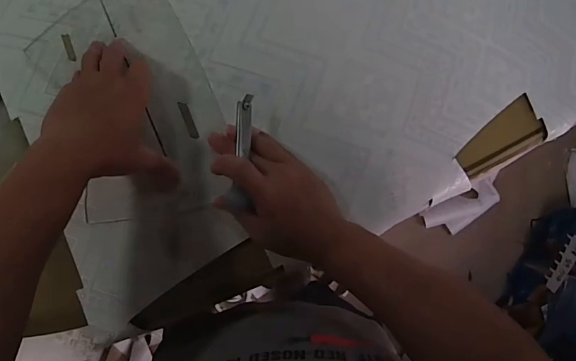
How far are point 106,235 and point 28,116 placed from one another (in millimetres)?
162

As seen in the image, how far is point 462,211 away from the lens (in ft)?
4.609

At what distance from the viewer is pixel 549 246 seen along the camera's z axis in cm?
147.3

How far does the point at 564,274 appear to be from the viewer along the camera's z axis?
1.367 metres

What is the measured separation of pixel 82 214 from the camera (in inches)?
16.41

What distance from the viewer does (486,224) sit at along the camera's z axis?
4.828ft

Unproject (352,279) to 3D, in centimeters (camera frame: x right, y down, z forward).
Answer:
(6.1, 8.9, 38.7)

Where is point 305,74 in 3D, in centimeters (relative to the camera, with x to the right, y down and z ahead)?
(2.2, -11.5, 46.6)

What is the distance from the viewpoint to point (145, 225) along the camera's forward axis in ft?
1.398

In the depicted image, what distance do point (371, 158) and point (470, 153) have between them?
0.447 ft

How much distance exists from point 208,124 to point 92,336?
0.860 ft

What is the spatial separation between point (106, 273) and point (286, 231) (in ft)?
0.646

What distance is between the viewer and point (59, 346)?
40.1 centimetres

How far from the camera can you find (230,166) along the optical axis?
0.389 meters

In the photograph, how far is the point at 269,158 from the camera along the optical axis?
1.360 ft

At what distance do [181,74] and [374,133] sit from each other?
0.218 meters

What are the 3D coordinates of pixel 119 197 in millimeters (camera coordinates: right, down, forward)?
(-172, 17, 423)

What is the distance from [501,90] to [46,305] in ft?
1.987
